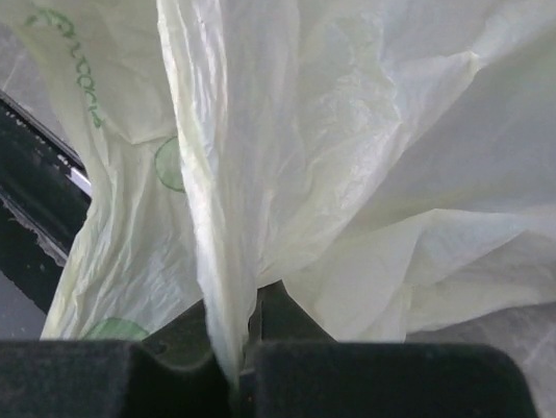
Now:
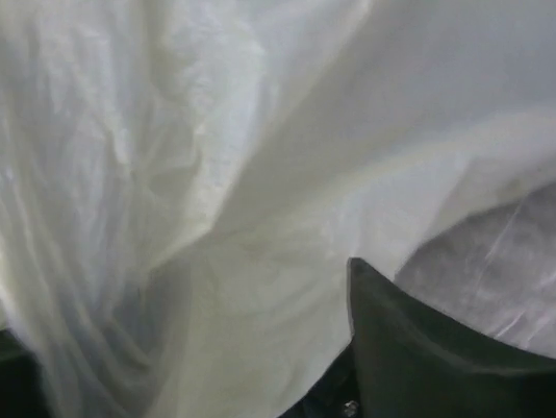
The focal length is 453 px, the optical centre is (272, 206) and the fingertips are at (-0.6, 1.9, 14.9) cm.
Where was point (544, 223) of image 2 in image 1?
out of view
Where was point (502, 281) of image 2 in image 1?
[540, 390]
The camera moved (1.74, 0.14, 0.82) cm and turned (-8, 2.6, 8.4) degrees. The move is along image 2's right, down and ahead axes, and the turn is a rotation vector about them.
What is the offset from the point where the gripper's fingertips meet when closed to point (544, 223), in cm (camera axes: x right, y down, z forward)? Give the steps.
Same point in image 1: out of view, so can't triangulate
Depth ~ 26.3 cm
Right of the camera = (x - centre x) * depth / focal length = (544 - 272) * 26.3 / 453 = 15.8 cm
Down from the camera = (y - centre y) * depth / focal length = (223 - 206) * 26.3 / 453 = 1.0 cm
From the fingertips = (right, down, depth) - fingertips = (15.8, 1.0, 26.3) - (-0.6, 1.9, 14.9) = (16.4, -0.9, 11.4) cm
If I closed now, would that point be between the fingertips? no
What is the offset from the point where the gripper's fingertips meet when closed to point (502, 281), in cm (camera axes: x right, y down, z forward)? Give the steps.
Same point in image 1: (540, 390)
Lens distortion: small, but there's too little parallax to triangulate reliably
Depth ~ 27.7 cm
Right of the camera = (x - centre x) * depth / focal length = (502 - 272) * 27.7 / 453 = 14.1 cm
Down from the camera = (y - centre y) * depth / focal length = (281 - 206) * 27.7 / 453 = 4.6 cm
From the fingertips = (right, down, depth) - fingertips = (14.1, 4.6, 27.7) - (-0.6, 1.9, 14.9) = (14.7, 2.7, 12.8) cm
If I closed now, would that point be between the fingertips? no
